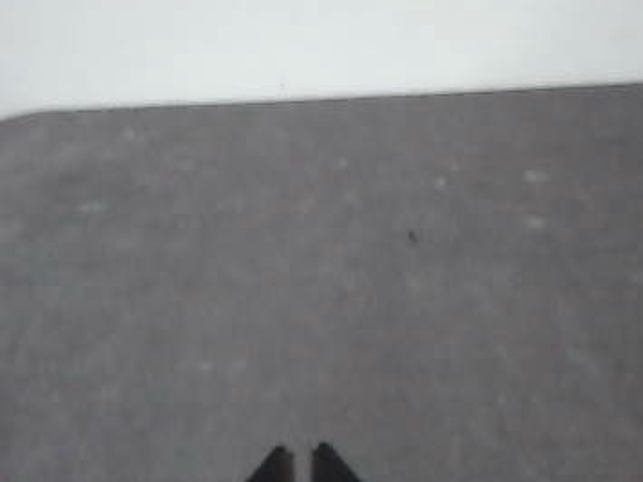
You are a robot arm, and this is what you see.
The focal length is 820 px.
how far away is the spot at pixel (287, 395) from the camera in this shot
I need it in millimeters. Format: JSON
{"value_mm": 364}
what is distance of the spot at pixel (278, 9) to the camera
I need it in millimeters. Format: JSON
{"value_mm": 698}
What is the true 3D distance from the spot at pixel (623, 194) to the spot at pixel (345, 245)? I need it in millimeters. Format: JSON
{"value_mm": 190}
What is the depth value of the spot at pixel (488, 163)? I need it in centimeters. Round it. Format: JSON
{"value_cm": 59}
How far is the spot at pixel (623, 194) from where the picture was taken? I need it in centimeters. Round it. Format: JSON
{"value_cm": 54}
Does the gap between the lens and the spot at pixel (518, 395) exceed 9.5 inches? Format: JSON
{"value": true}
